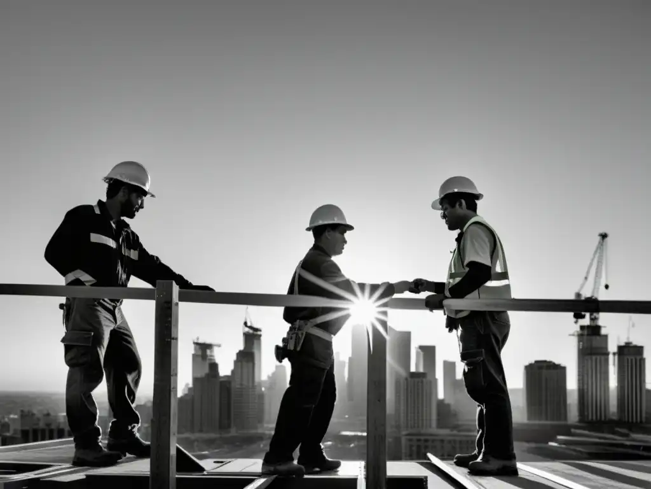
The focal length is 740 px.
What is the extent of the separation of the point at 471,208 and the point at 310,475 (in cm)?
231

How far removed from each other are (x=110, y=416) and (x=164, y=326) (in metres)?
2.24

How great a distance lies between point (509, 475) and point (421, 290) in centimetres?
144

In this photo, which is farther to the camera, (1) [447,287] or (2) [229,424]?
(2) [229,424]

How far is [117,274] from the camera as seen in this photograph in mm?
5699

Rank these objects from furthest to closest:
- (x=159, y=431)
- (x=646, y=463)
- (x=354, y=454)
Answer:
1. (x=354, y=454)
2. (x=646, y=463)
3. (x=159, y=431)

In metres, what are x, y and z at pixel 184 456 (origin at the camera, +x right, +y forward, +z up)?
(-1.08, 5.68, -1.62)

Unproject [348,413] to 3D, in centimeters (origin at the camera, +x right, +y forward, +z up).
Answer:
(26, 855, -194)

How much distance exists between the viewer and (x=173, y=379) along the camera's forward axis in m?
4.13

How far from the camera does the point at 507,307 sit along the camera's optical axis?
442 centimetres

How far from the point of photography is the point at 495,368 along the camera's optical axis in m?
5.25

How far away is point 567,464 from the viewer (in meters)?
6.37

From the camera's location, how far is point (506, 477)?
17.0ft

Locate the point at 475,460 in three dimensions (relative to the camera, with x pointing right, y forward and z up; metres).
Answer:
(1.15, 5.69, -1.65)

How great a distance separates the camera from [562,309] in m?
4.52

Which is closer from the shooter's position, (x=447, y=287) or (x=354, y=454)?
(x=447, y=287)

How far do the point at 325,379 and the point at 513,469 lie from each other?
1538 millimetres

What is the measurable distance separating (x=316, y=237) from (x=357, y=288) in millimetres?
1323

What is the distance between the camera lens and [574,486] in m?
4.79

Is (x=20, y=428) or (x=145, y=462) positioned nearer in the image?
(x=145, y=462)

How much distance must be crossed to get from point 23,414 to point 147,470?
8185cm

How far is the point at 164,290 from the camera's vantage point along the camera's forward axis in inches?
165

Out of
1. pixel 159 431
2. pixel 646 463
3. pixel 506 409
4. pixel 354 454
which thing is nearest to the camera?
pixel 159 431
